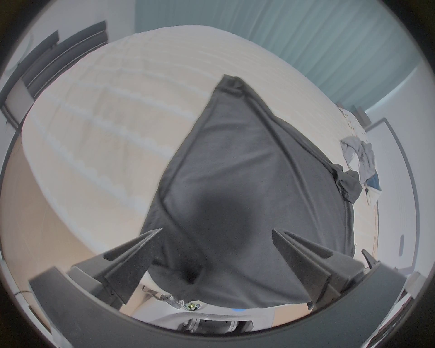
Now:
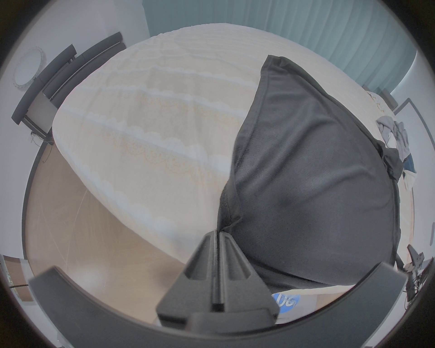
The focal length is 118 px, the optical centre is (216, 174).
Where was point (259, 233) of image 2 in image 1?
[164, 262]
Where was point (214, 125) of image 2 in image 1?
[138, 165]
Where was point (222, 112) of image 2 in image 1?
[148, 150]
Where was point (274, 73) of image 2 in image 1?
[226, 95]
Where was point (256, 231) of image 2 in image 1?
[162, 261]
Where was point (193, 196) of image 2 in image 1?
[117, 229]
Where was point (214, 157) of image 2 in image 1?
[133, 197]
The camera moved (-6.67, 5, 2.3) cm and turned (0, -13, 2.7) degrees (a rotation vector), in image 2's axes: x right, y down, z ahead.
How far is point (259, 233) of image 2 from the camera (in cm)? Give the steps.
Match in image 1: (164, 262)
Lens distortion: too large to triangulate
Estimated depth ≈ 9.5 cm
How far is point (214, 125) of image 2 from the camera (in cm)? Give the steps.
Match in image 1: (138, 165)
Lens distortion: too large to triangulate
Estimated depth ≈ 13.2 cm
